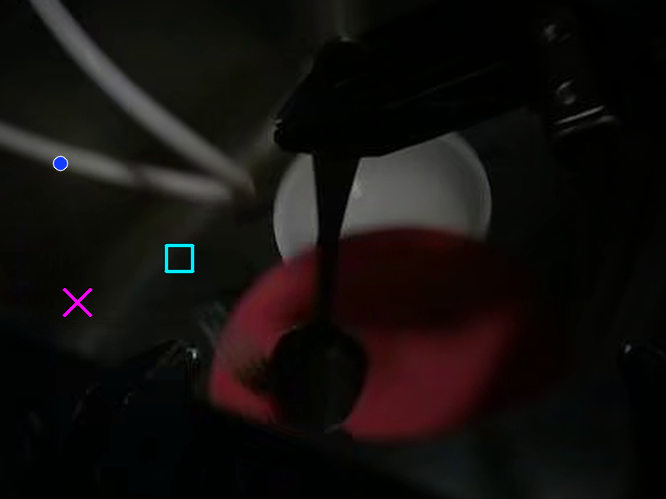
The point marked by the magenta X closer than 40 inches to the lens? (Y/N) Y
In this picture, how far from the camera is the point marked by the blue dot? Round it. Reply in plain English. That's 14 inches.
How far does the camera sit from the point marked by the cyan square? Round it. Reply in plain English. 18 inches or so.
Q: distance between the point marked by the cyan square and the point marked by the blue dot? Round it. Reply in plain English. approx 4 inches
